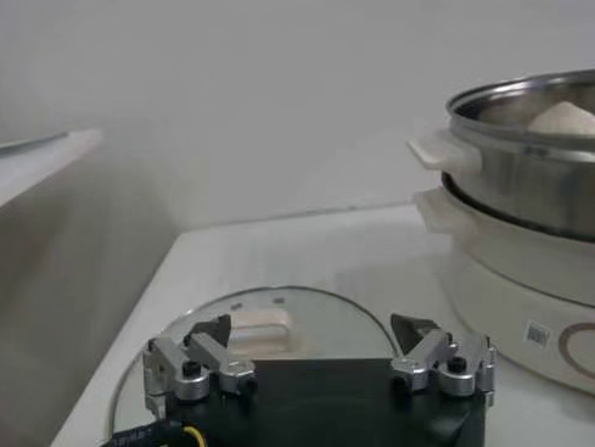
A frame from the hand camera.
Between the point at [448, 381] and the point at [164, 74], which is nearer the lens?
point at [448, 381]
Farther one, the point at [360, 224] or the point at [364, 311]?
point at [360, 224]
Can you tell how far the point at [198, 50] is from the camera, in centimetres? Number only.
60.7
